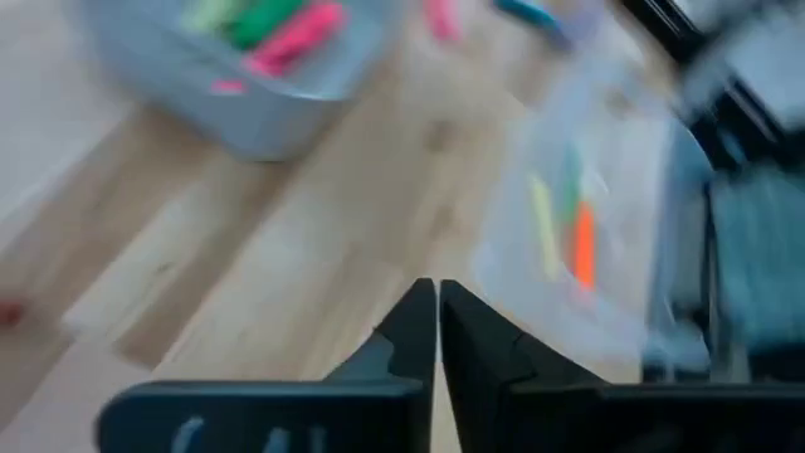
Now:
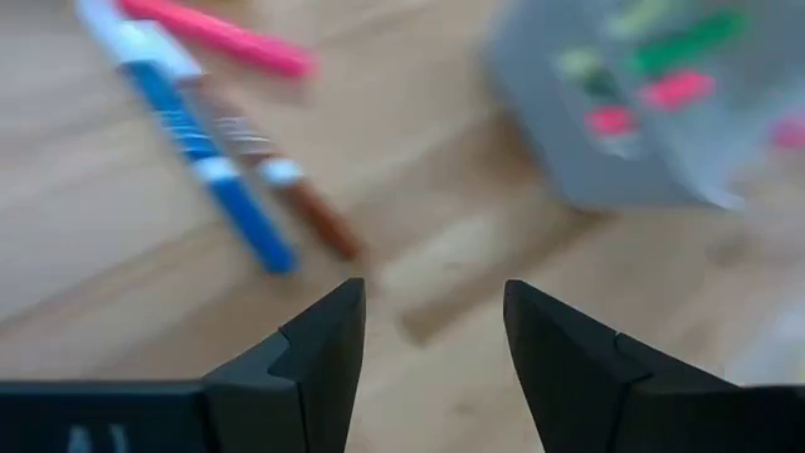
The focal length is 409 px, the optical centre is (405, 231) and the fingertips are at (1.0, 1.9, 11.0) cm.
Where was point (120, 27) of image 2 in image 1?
out of view
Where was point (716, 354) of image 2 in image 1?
[464, 229]
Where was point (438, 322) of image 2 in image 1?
[169, 335]
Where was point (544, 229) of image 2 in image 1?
[246, 192]
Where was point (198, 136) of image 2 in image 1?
out of view
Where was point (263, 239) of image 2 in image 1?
out of view
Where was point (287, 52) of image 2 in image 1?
out of view
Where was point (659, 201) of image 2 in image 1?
[287, 117]
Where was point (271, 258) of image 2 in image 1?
out of view
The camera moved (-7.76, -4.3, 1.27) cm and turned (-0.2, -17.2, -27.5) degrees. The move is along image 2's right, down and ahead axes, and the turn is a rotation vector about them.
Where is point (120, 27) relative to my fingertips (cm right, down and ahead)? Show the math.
Match in image 1: out of view, so can't triangulate
Estimated depth ~ 16.2 cm
Right of the camera ~ -11.5 cm
Down from the camera ~ -8.2 cm
Offset = (right, down, depth) - fingertips = (-11.5, -8.2, 16.2) - (1.0, 1.9, 11.0) = (-12.5, -10.1, 5.2) cm
Would closing now pinch that exact spot? no
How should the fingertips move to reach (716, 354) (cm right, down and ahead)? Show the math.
Match in image 1: (464, 229)
Lens distortion: small
With the camera's turn undone = (464, 229) rotated by (0.2, 17.2, 27.5) degrees = (588, 288)
Parallax in x = 588 - 716 = -128 px
Pixels from centre = 588 - 405 = 183 px
Depth = (focal length * move right - pixels from centre * move ahead) / parallax = (409 * (-7.76) - 183 * 1.27) / (-128) = (-3173.84 - 232.41) / (-128) = -3406.25 / (-128) = 26.6 cm
Right of the camera ~ 20.5 cm
Down from the camera ~ 8.1 cm
Offset = (right, down, depth) - fingertips = (20.5, 8.1, 26.6) - (1.0, 1.9, 11.0) = (19.5, 6.2, 15.6) cm
Would closing now pinch that exact spot? no
